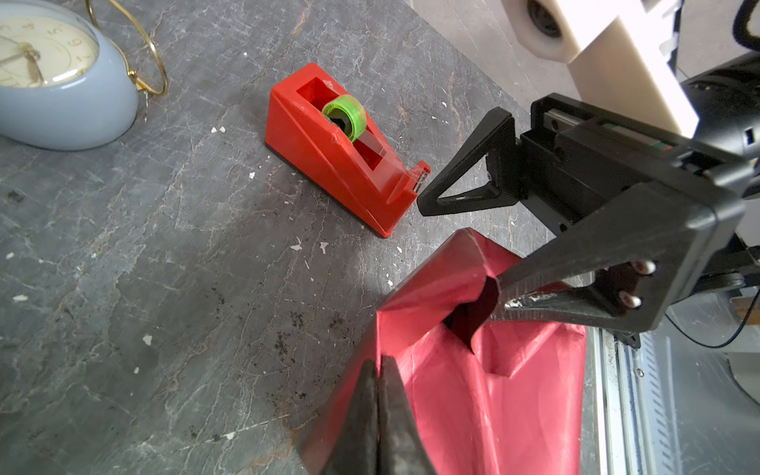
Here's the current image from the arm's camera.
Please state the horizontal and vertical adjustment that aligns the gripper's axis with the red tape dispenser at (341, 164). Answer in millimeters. It's 30 millimeters to the left and 28 millimeters up.
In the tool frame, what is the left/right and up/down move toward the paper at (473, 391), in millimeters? The in-plane displacement from the gripper axis to the paper at (473, 391) amounts to 44 millimeters to the right and 30 millimeters down.
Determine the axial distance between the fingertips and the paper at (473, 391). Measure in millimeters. Still 14 millimeters.
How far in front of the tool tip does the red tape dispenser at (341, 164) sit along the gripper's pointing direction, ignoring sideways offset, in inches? 6.6 inches from the fingertips.
